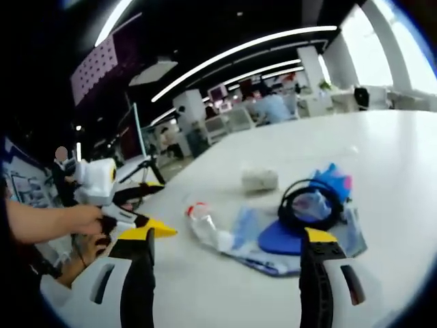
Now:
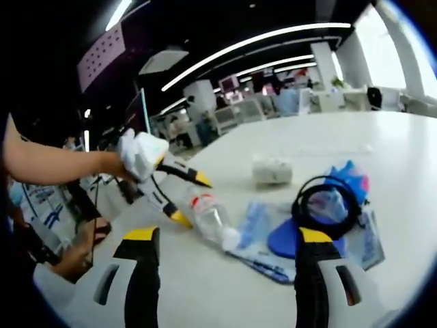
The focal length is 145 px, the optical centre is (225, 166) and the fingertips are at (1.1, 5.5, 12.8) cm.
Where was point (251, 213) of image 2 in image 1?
[242, 217]
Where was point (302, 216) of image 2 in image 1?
[287, 217]
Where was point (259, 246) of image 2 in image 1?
[250, 245]
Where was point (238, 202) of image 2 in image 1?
[230, 208]
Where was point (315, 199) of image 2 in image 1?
[299, 200]
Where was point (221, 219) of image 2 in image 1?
[215, 224]
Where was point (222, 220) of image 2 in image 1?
[216, 225]
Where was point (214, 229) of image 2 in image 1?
[209, 233]
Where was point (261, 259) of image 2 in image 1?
[252, 256]
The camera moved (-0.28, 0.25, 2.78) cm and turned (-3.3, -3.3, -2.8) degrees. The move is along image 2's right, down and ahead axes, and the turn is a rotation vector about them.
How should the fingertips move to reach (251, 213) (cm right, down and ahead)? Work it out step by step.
Same point in image 1: (242, 217)
Lens distortion: small
Corrected for the turn = (242, 217) rotated by (3.3, 3.3, 2.8) degrees = (248, 209)
Parallax in y = 209 - 213 = -4 px, too small to triangulate
Depth by eye ≈ 22.6 cm
Right of the camera ≈ 4.3 cm
Down from the camera ≈ 7.7 cm
From the fingertips = (right, down, depth) - fingertips = (4.3, 7.7, 22.6) - (1.1, 5.5, 12.8) = (3.2, 2.2, 9.8) cm
Would the fingertips close on that exact spot? no
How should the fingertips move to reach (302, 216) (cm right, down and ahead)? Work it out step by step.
Same point in image 1: (287, 217)
Lens distortion: too large to triangulate
Depth by eye ≈ 17.2 cm
Right of the camera ≈ 10.6 cm
Down from the camera ≈ 7.0 cm
From the fingertips = (right, down, depth) - fingertips = (10.6, 7.0, 17.2) - (1.1, 5.5, 12.8) = (9.5, 1.5, 4.4) cm
Would the fingertips close on that exact spot? no
